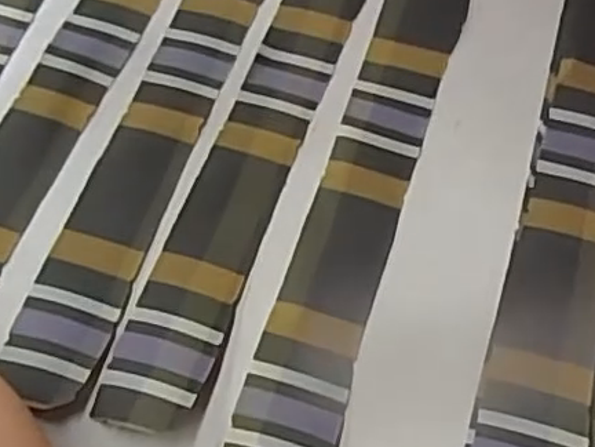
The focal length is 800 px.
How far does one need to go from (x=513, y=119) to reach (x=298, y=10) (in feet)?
0.360

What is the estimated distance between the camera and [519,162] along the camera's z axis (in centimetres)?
33.2

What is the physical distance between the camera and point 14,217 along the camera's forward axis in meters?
0.316

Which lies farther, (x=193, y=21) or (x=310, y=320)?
(x=193, y=21)

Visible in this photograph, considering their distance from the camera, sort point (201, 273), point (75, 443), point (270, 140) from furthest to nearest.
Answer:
point (270, 140) > point (201, 273) > point (75, 443)

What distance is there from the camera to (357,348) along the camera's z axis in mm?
294

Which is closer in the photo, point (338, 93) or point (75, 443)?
point (75, 443)

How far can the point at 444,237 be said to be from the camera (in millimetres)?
317

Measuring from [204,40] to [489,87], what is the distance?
12.8cm

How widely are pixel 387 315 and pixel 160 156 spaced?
115 mm

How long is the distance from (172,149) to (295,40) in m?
0.078

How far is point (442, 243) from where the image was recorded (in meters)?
0.316

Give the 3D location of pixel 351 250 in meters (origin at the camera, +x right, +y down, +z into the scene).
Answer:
(0.021, 0.011, 0.315)

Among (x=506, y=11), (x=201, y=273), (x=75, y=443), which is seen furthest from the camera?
(x=506, y=11)

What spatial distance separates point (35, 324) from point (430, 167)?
16.8cm

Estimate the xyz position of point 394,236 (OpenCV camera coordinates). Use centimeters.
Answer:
(3.9, 0.5, 31.8)

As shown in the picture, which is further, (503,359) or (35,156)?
(35,156)

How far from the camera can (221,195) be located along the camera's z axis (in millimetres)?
324

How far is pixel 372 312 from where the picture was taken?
0.302 meters

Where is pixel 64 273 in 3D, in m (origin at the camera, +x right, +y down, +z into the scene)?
(-0.090, 0.020, 0.304)

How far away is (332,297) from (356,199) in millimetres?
44

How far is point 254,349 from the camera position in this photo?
291 millimetres

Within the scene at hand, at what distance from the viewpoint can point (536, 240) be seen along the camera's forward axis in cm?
31.5
